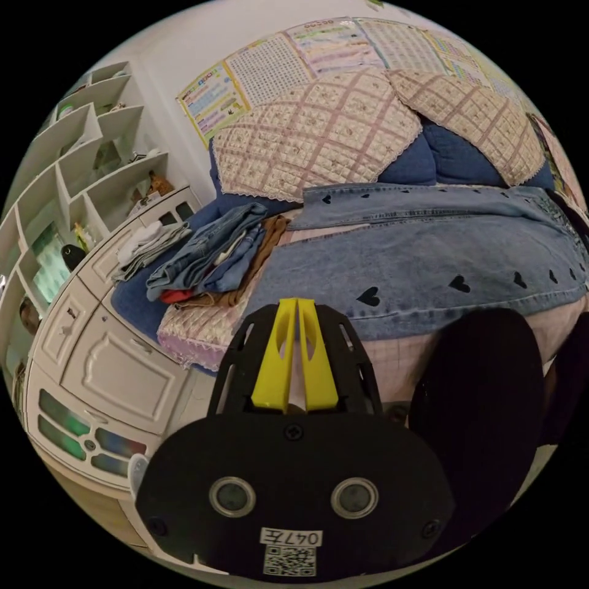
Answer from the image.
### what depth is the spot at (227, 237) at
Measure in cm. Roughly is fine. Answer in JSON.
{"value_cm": 51}

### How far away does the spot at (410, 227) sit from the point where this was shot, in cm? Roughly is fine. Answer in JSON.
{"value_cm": 37}

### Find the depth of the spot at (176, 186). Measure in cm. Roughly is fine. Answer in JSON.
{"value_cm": 109}

